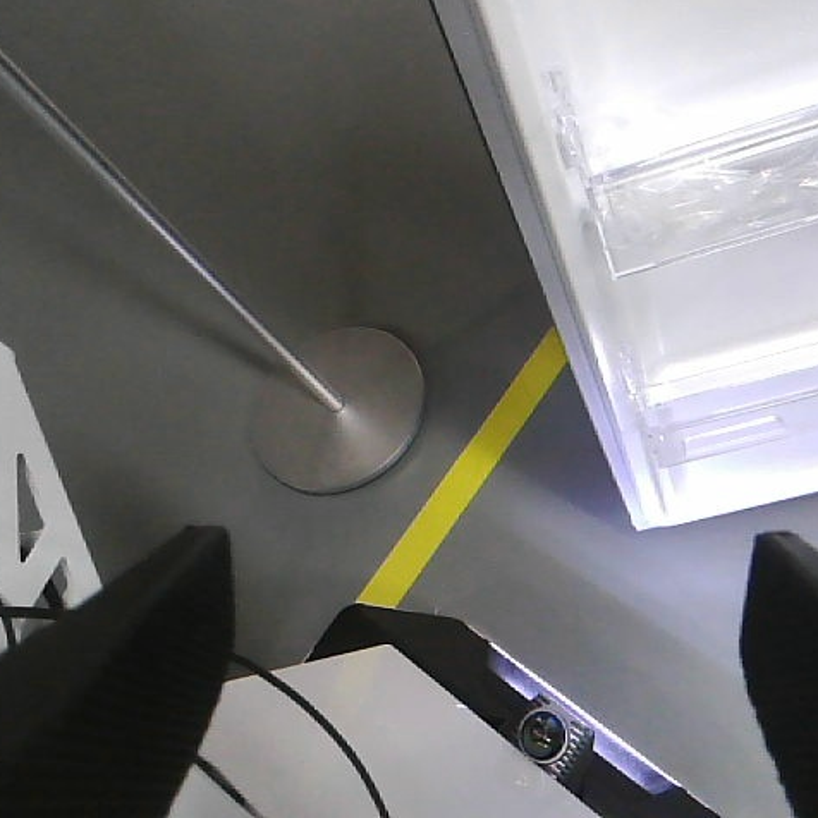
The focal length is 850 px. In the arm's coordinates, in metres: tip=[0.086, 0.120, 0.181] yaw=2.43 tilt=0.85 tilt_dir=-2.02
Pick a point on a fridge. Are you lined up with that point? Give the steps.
Fridge: pixel (777, 195)
Where the gripper would land, going straight down: (728, 769)
Offset right in the image ≈ 0.070 m
Offset up in the image ≈ 0.237 m
Image right, in the arm's axes = (cos(yaw), sin(yaw)) = (cos(2.43), sin(2.43)) = (-0.757, 0.653)
Image up, in the arm's axes = (-sin(yaw), cos(yaw)) = (-0.653, -0.757)
Move = offset right × image right + offset up × image up = 0.070 × (-0.757, 0.653) + 0.237 × (-0.653, -0.757) = (-0.208, -0.134) m
Target = tip + move = (0.086, 0.120) + (-0.208, -0.134) = (-0.122, -0.014) m
Length of the move = √((-0.208)² + (-0.134)²) = 0.247 m
Lined up (within 0.02 m)? 0.247 ≥ 0.02, so no
